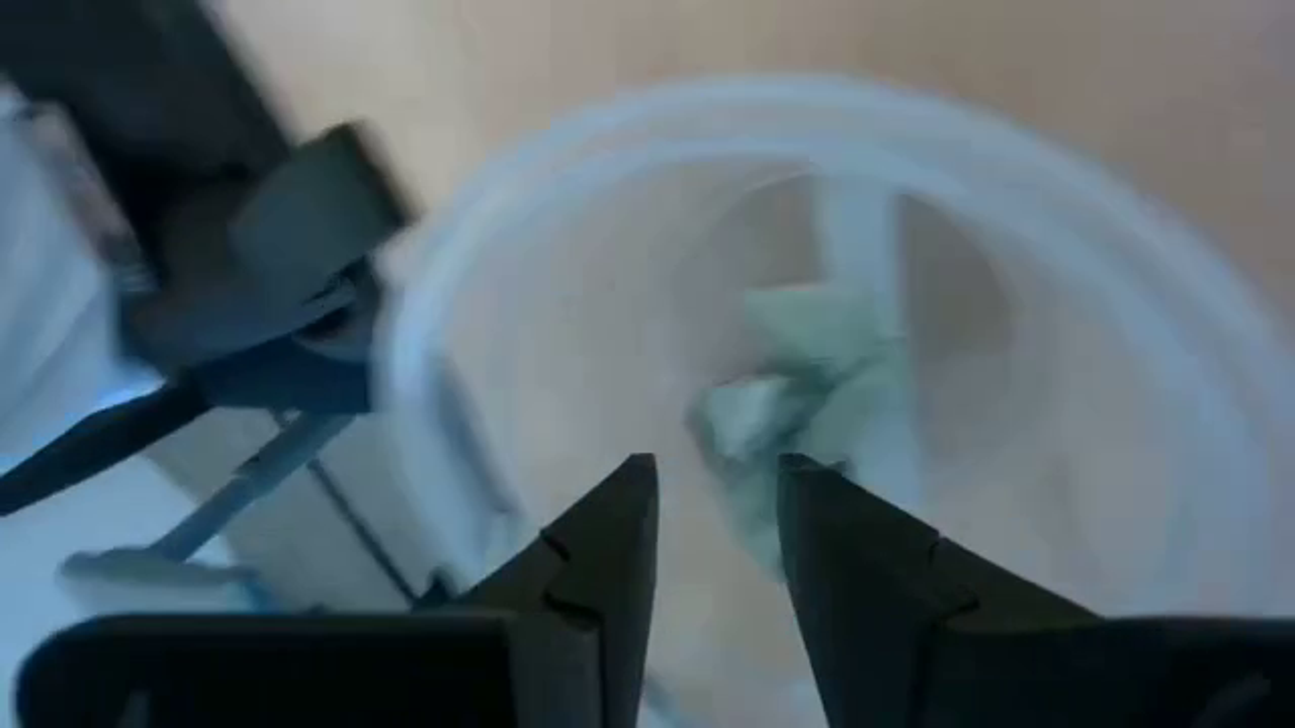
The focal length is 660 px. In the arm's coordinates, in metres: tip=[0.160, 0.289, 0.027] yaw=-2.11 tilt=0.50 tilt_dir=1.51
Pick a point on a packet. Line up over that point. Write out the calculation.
Packet: at (798, 405)
Where the gripper would land: (766, 389)
Gap right in the image ≈ 0.007 m
Gap up in the image ≈ -0.003 m
Image right, in the arm's axes = (cos(yaw), sin(yaw)) = (cos(-2.11), sin(-2.11)) = (-0.513, -0.858)
Image up, in the arm's axes = (-sin(yaw), cos(yaw)) = (0.858, -0.513)
Move = gap right · image right + gap up · image up = 0.007 · (-0.513, -0.858) + (-0.003) · (0.858, -0.513) = (-0.006, -0.004) m
Goal = tip + move = (0.160, 0.289) + (-0.006, -0.004) = (0.154, 0.285) m
Distance to move = √((-0.006)² + (-0.004)²) = 0.007 m
Lined up to begin with (within 0.02 m)? 0.007 < 0.02, so yes
